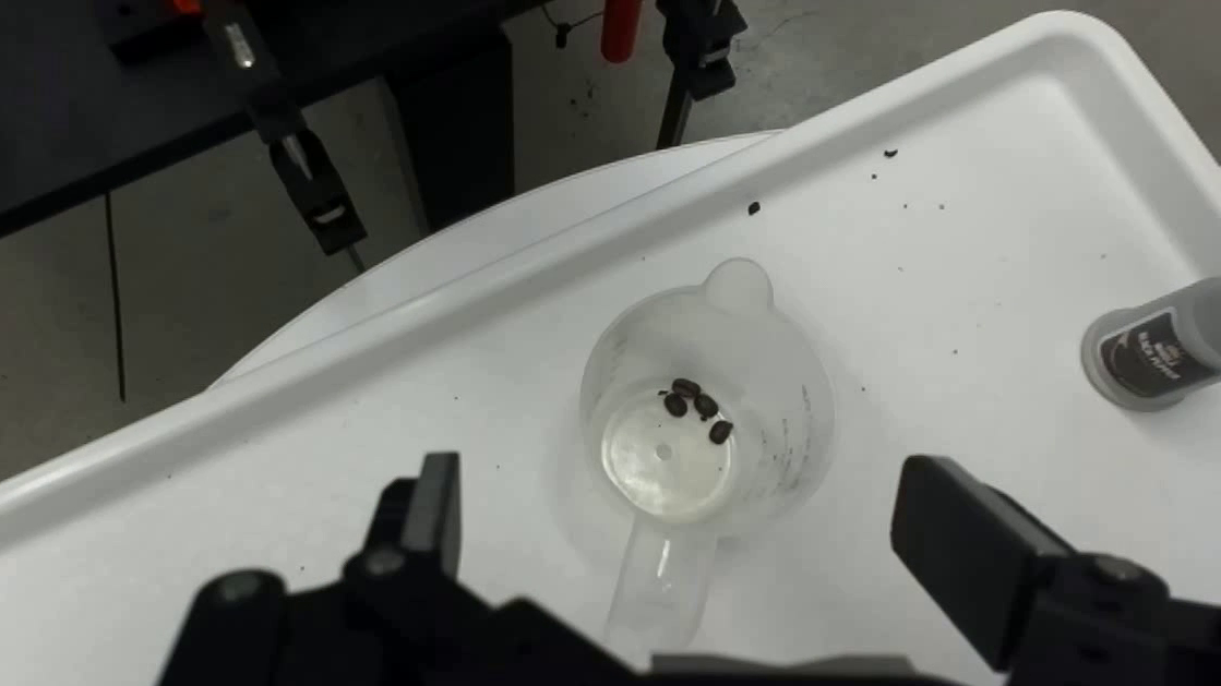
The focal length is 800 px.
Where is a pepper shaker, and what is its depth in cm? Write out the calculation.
Position in the image: (1149, 353)
Edges: (1144, 303), (1179, 402)
Apparent size = sqrt((1179 - 1144)**2 + (402 - 303)**2) = 105 px
True size ~ 4.3 cm
Distance = focal length * true size / apparent size = 800 * 4.3 / 105 = 32.8 cm
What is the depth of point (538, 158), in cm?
128.3
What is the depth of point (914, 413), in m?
0.351
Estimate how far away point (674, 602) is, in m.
0.336
